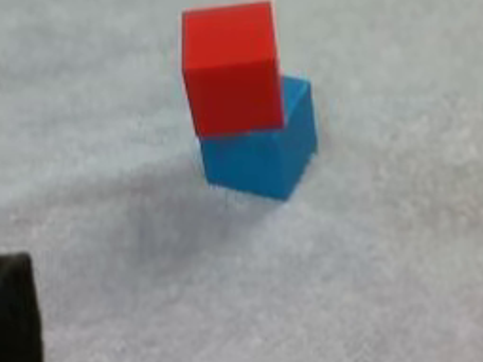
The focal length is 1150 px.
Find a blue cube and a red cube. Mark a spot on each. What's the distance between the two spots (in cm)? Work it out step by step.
Blue cube: pixel (260, 163), depth ≈ 49.9 cm
Red cube: pixel (232, 63), depth ≈ 46.6 cm
Gap in the image plane ≈ 4.5 cm
Depth gap = 49.9 − 46.6 = 3.3 cm
Straight-line distance = √(gap in the image plane² + depth gap²) = √(4.5² + 3.3²) = 5.6 cm
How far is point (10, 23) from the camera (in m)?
0.625
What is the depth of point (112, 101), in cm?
56.8
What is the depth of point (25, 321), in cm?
11.0
